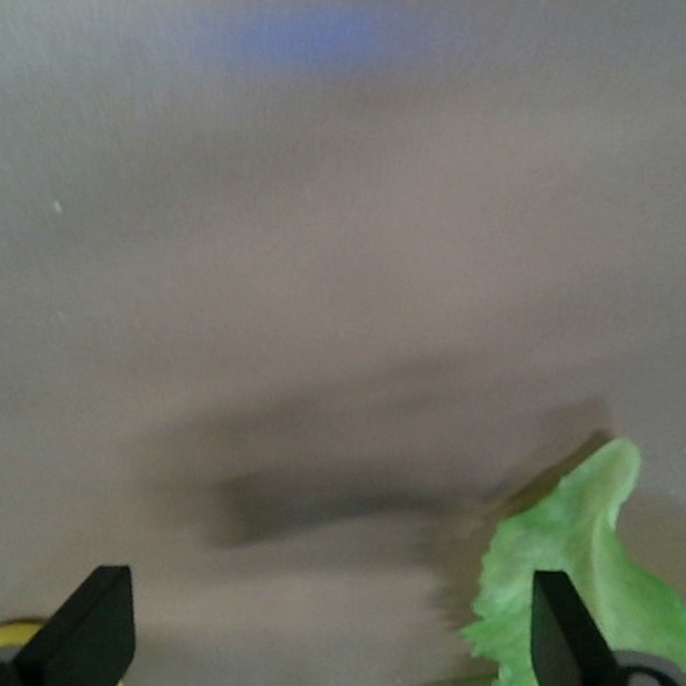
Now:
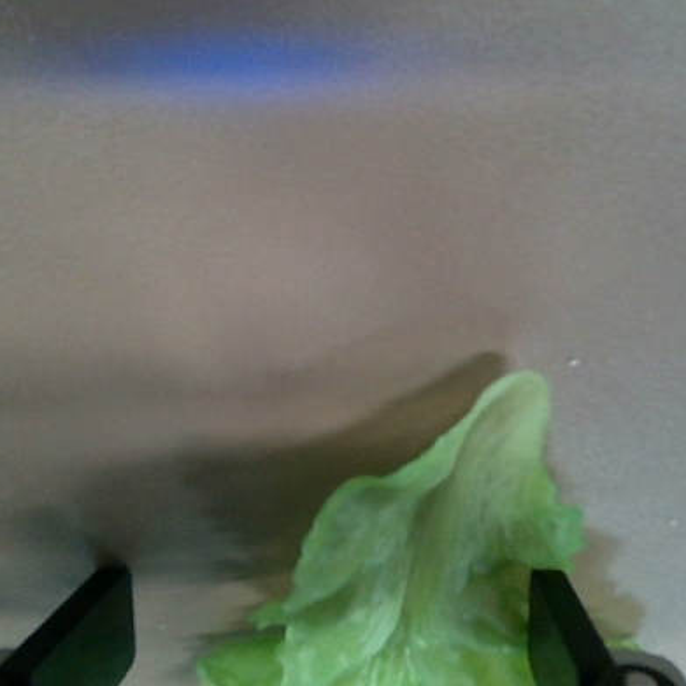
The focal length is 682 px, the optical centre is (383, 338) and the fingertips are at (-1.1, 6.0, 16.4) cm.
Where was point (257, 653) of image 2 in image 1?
out of view
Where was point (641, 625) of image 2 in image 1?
out of view
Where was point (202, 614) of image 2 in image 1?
[430, 662]
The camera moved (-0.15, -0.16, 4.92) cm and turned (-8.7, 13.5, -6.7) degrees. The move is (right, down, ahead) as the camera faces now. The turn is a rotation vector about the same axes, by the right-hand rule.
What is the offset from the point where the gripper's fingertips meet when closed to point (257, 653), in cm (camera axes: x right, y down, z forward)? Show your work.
Match in image 1: out of view, so can't triangulate
Depth by eye ~ 15.9 cm
Right of the camera = (x - centre x) * depth / focal length = (257 - 383) * 15.9 / 682 = -2.9 cm
Down from the camera = (y - centre y) * depth / focal length = (653 - 338) * 15.9 / 682 = 7.3 cm
Offset = (right, down, depth) - fingertips = (-2.9, 7.3, 15.9) - (-1.1, 6.0, 16.4) = (-1.8, 1.3, -0.5) cm
Would closing now pinch that exact spot? maybe
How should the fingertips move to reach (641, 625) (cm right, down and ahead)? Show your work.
Match in image 1: out of view, so can't triangulate
Depth by eye ~ 18.5 cm
Right of the camera ~ 7.1 cm
Down from the camera ~ 7.9 cm
Offset = (right, down, depth) - fingertips = (7.1, 7.9, 18.5) - (-1.1, 6.0, 16.4) = (8.2, 1.9, 2.1) cm
Would closing now pinch that exact spot? no
